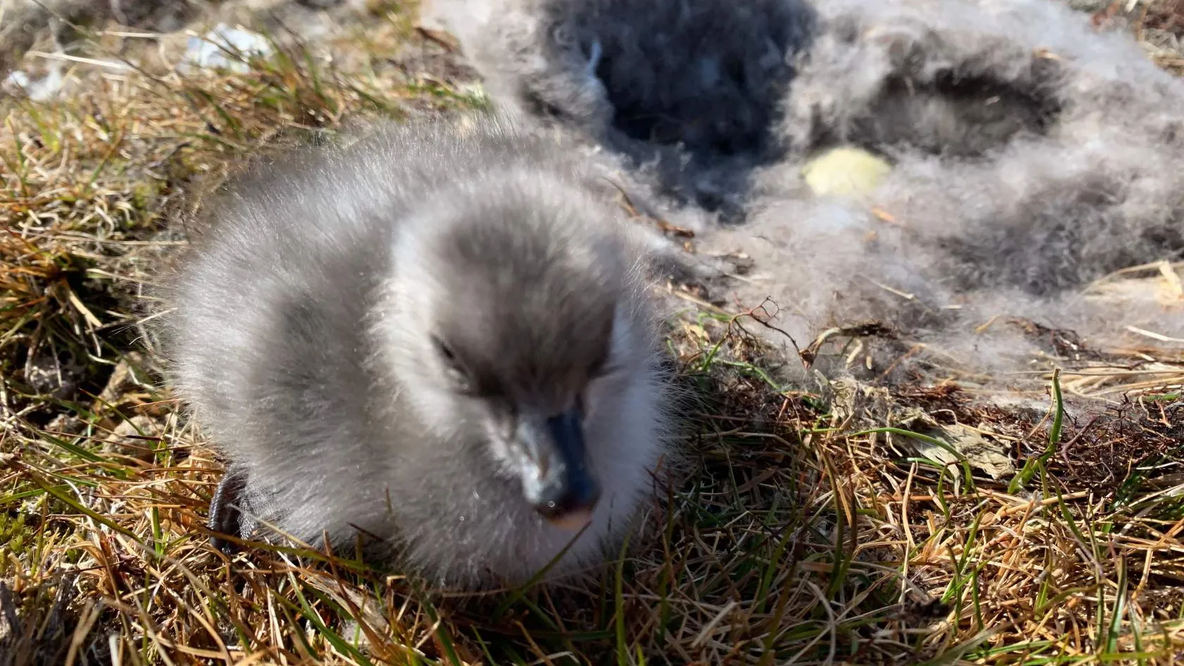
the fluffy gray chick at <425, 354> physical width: 0.093m
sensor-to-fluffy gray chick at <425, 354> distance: 0.208m
